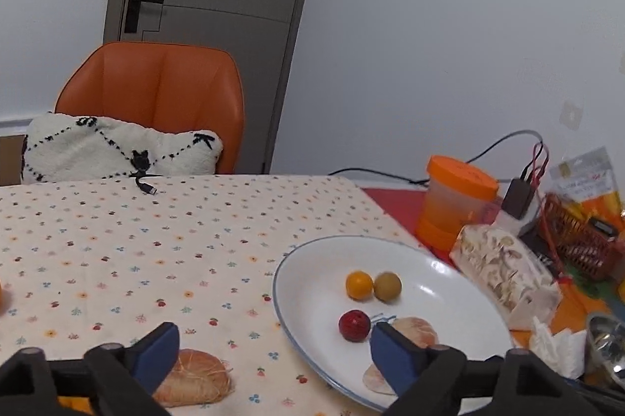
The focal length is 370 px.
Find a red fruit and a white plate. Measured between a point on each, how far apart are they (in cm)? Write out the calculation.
Red fruit: at (353, 324), depth ≈ 26.0 cm
White plate: at (309, 295), depth ≈ 28.8 cm
Difference across the image ≈ 3.5 cm
Depth difference = 28.8 - 26.0 = 2.8 cm
Straight-line distance = √(difference across the image² + depth difference²) = √(3.5² + 2.8²) = 4.5 cm
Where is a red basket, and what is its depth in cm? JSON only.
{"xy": [583, 246], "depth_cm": 48.8}
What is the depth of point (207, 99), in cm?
77.7
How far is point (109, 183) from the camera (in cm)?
42.1
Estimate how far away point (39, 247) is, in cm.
29.1
